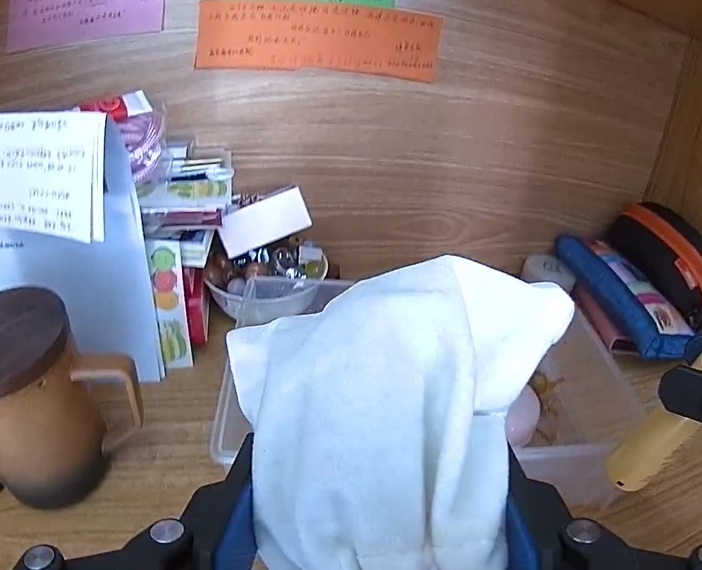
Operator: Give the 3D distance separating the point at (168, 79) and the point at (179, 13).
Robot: 2.3in.
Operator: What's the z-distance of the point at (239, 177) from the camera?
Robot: 15.9in.
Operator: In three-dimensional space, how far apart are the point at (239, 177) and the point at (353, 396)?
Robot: 13.9in.
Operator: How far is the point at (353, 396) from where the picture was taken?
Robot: 3.5in.
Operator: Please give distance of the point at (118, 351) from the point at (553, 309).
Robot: 12.3in.
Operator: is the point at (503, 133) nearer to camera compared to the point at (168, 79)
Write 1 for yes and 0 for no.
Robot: 0
